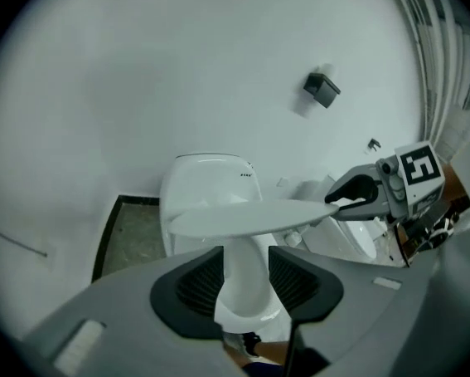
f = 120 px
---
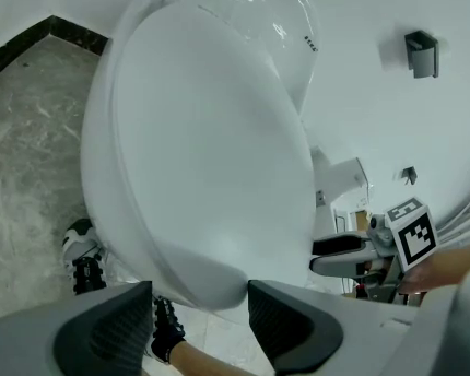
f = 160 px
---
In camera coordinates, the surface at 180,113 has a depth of 9.5 cm.
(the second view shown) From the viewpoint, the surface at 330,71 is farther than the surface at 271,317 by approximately 54.3 cm.
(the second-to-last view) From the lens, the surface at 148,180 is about 74.5 cm away.
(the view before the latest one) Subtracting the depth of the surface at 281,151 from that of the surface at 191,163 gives -39.1 cm.
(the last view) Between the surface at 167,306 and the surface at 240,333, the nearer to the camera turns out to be the surface at 167,306.
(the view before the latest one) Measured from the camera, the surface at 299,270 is 6.6 cm away.
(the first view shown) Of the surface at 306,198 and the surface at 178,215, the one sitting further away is the surface at 306,198.
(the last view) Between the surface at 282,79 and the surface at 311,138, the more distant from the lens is the surface at 311,138.
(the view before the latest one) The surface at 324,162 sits 94.2 cm from the camera.
